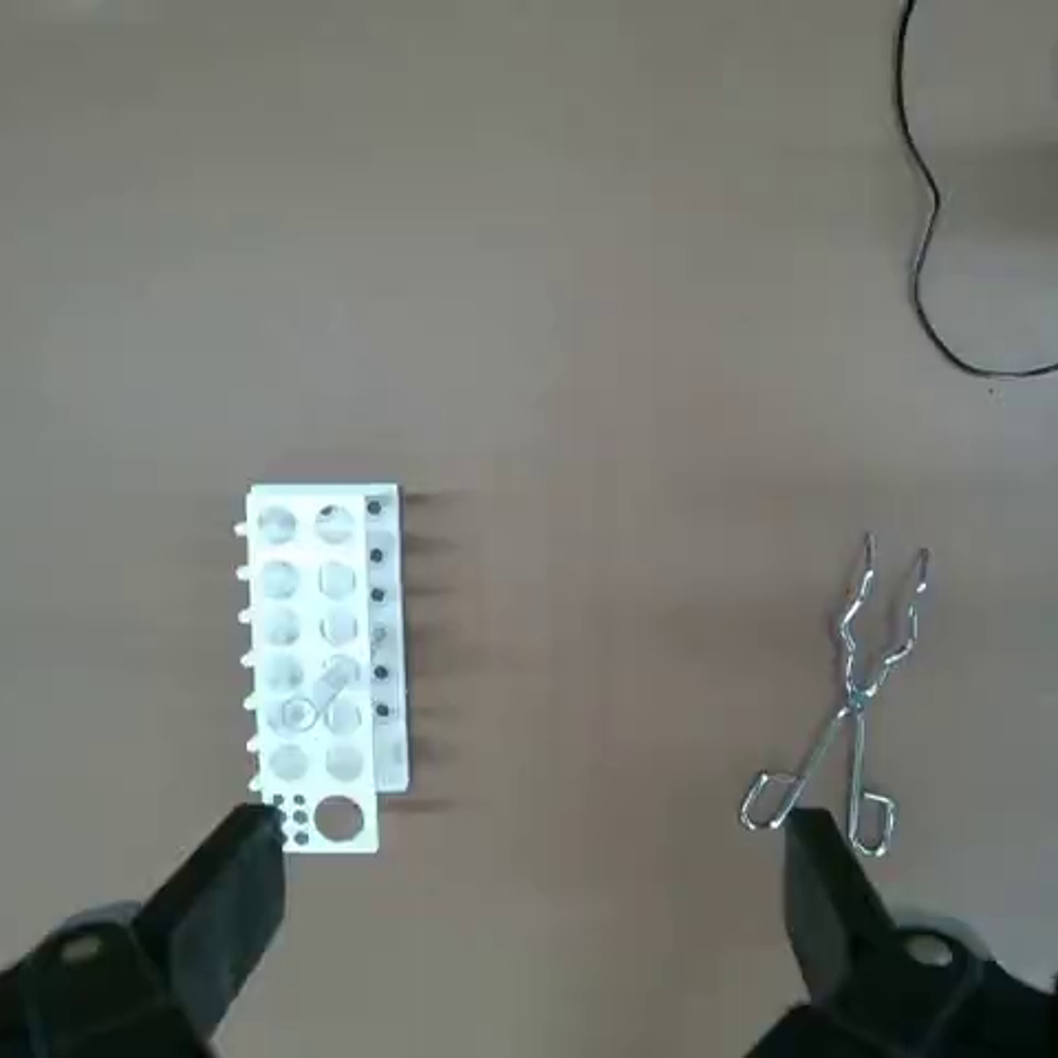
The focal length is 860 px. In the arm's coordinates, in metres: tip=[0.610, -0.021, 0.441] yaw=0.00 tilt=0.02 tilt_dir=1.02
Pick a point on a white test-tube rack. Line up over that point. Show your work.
White test-tube rack: pixel (325, 668)
Spot straight below the gripper: (576, 546)
Gap right in the image ≈ -0.148 m
Gap up in the image ≈ -0.061 m
Image right, in the arm's axes = (cos(yaw), sin(yaw)) = (cos(0.00), sin(0.00)) = (1.000, 0.000)
Image up, in the arm's axes = (-sin(yaw), cos(yaw)) = (0.000, 1.000)
Move = gap right × image right + gap up × image up = -0.148 × (1.000, 0.000) + (-0.061) × (0.000, 1.000) = (-0.148, -0.061) m
Target = tip + move = (0.610, -0.021) + (-0.148, -0.061) = (0.462, -0.082) m
Length of the move = √((-0.148)² + (-0.061)²) = 0.160 m
Lined up before the move (within 0.02 m)? 0.160 ≥ 0.02, so no
